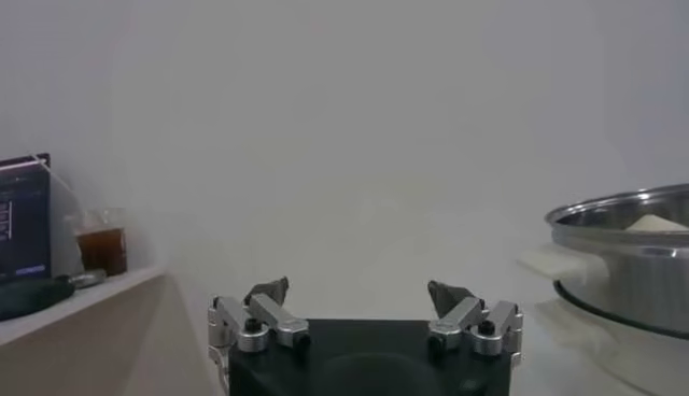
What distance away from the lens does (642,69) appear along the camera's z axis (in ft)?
2.062

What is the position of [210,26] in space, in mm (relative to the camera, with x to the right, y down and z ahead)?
(-255, -337, 671)

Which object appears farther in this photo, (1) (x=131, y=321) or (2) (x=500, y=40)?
(1) (x=131, y=321)

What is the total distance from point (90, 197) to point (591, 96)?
3.181ft

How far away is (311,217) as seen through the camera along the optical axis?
26.28 inches

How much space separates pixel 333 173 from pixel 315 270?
0.184 m

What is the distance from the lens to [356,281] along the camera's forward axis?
2.180ft

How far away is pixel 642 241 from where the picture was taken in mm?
250

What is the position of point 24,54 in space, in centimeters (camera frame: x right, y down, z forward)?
(-63.9, -29.8, 70.3)

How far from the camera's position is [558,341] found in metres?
0.298

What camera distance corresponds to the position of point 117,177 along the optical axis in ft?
2.286

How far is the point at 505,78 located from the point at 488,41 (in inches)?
2.89

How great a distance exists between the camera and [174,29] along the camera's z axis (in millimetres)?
676

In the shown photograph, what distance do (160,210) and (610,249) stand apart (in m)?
0.704

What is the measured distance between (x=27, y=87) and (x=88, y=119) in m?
0.145

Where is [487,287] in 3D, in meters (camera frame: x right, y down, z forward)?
(0.261, 0.153, 0.647)

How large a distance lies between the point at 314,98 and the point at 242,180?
205mm

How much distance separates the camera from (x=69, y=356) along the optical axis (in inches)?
28.33

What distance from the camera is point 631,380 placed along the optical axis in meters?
0.273

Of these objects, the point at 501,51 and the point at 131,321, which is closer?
the point at 501,51
